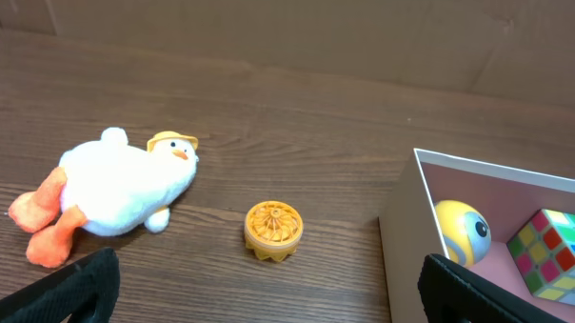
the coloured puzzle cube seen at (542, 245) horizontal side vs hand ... right
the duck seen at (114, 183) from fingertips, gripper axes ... 0.120 meters left, then 0.052 meters down, then 0.131 meters forward
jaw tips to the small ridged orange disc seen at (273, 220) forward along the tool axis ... 0.151 meters
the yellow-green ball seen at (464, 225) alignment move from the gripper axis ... 0.160 meters right, then 0.092 meters down
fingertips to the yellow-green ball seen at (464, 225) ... 0.226 meters
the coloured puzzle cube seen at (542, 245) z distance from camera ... 0.270 meters
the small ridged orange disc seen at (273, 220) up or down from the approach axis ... down
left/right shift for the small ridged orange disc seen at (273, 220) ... 0.002 meters right
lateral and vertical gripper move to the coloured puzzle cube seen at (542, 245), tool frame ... 0.239 meters right, then 0.119 meters down
